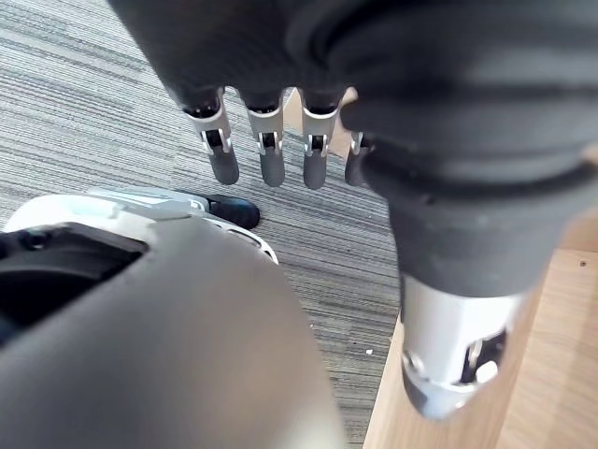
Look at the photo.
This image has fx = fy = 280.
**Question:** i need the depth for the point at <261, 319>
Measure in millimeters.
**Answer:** 112 mm

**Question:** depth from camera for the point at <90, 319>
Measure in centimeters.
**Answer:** 8.0 cm

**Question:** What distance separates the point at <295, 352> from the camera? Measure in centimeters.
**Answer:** 11.9 cm

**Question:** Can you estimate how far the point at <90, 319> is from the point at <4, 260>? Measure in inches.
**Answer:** 2.2 in

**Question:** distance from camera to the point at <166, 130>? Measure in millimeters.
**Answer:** 566 mm

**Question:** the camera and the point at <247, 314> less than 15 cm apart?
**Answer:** Yep

